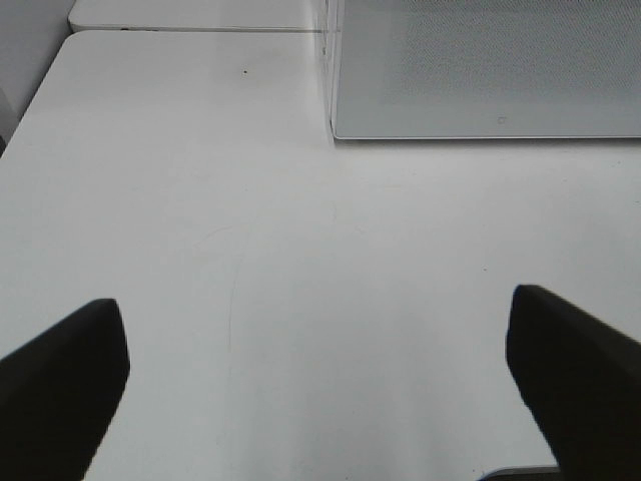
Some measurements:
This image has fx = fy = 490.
Taking depth into account, what's the distance between the surface at (x=222, y=57) and the surface at (x=575, y=404)?
(1) 63 cm (2) 134 cm
Answer: 1
what is distance of the surface at (x=101, y=93) to the camera
(1) 37 cm (2) 24 cm (3) 59 cm (4) 15 cm
Answer: 3
In three-dimensional space, how far apart are the surface at (x=101, y=93) and the surface at (x=531, y=237)?
(1) 50 cm (2) 165 cm (3) 91 cm
Answer: 1
If I'm looking through this camera, how far away is the surface at (x=575, y=404)?
(1) 10 cm (2) 6 cm
Answer: 1
The surface at (x=531, y=237) — depth?
(1) 21 cm (2) 45 cm
Answer: 2
Not the pixel distance, the real one: how far is the surface at (x=34, y=290) from the surface at (x=622, y=386)?
(1) 11 cm (2) 22 cm (3) 43 cm
Answer: 3
Find the distance between the surface at (x=222, y=57) and the camera.
(1) 94 cm (2) 45 cm (3) 65 cm
Answer: 3
